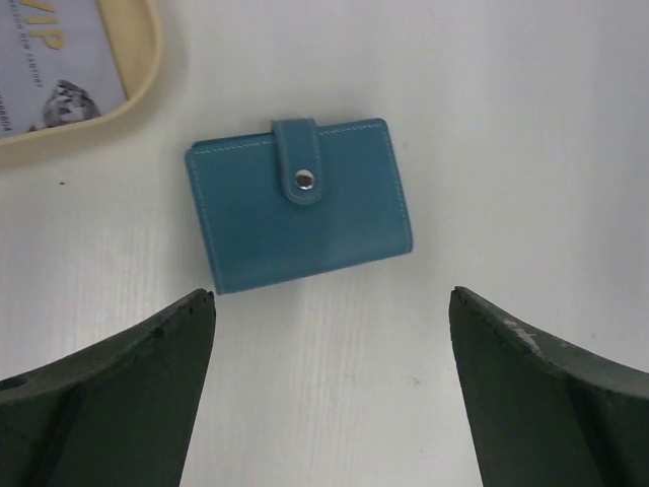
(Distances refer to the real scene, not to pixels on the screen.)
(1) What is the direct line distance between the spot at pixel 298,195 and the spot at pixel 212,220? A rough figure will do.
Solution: 4 centimeters
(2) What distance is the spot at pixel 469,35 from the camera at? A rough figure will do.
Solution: 26 centimeters
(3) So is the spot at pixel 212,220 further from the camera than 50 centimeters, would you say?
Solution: No
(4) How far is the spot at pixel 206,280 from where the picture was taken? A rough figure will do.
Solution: 22 centimeters
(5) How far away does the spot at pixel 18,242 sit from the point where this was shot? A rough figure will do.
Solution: 20 centimeters
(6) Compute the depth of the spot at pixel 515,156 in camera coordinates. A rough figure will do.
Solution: 27 centimeters
